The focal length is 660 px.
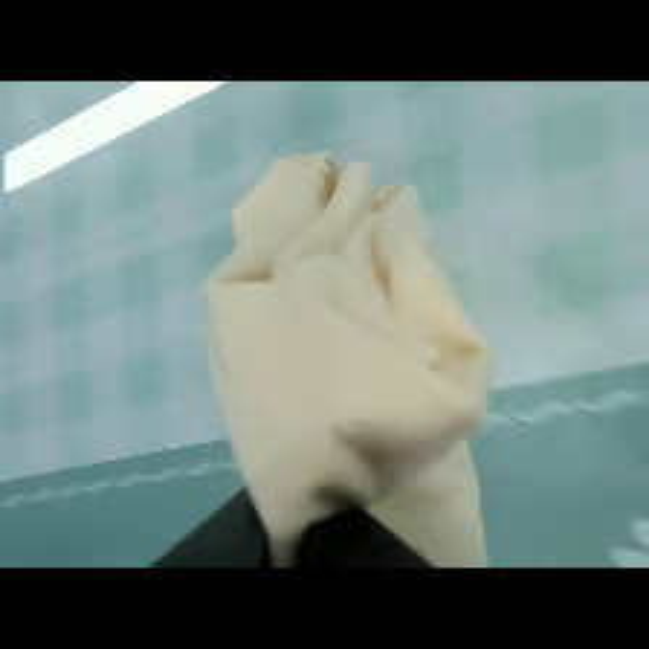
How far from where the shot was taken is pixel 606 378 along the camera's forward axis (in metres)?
0.360

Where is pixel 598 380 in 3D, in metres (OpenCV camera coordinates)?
(0.172, 0.011, 0.362)

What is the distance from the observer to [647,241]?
1.154 ft

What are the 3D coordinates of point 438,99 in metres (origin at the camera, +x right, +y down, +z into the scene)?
(0.096, -0.160, 0.408)

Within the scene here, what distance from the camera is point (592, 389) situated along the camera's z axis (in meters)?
0.363

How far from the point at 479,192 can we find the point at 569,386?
4.94 inches

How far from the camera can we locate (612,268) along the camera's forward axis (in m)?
0.360

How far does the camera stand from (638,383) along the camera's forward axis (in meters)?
0.352

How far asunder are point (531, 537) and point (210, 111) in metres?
0.370

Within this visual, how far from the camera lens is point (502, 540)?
0.384 m

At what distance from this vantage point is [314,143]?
1.489 feet

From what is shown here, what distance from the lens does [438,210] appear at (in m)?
0.410

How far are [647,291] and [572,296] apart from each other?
3.6 cm

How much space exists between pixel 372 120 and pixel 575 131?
124 millimetres

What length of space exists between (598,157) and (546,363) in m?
0.116

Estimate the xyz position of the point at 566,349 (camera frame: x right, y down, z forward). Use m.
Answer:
(0.159, -0.006, 0.371)

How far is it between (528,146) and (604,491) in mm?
198

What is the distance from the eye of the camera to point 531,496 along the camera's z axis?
1.238 feet
